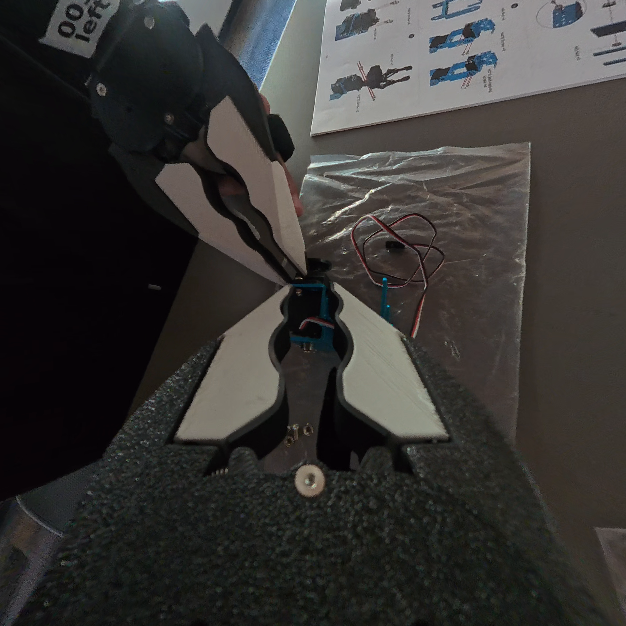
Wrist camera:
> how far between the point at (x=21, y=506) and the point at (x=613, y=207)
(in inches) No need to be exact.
~27 inches
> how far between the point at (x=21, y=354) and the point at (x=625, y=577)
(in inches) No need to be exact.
~15 inches
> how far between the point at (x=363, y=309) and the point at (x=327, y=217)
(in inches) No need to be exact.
~6 inches
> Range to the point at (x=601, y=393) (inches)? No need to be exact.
~6 inches
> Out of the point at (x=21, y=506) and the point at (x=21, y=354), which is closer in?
the point at (x=21, y=354)
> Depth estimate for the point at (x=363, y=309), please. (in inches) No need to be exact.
~4 inches
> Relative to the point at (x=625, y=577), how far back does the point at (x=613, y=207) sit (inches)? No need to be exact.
~2 inches
